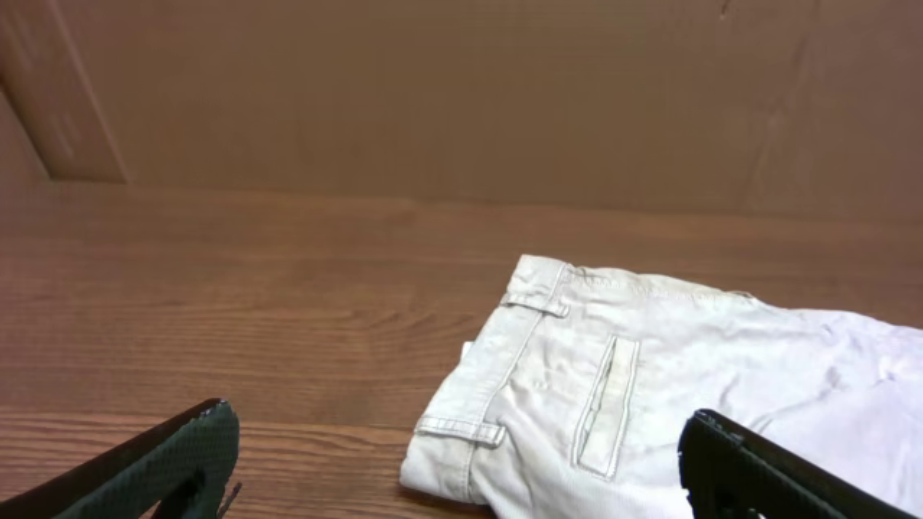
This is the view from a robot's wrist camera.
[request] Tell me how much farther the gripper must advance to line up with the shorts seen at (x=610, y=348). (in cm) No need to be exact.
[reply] Approx. 20 cm.
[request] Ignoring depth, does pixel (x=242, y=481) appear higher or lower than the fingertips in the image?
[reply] Lower.
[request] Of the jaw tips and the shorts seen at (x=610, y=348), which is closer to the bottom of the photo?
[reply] The jaw tips.
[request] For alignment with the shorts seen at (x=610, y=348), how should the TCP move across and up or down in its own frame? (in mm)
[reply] Right 104 mm, down 127 mm.
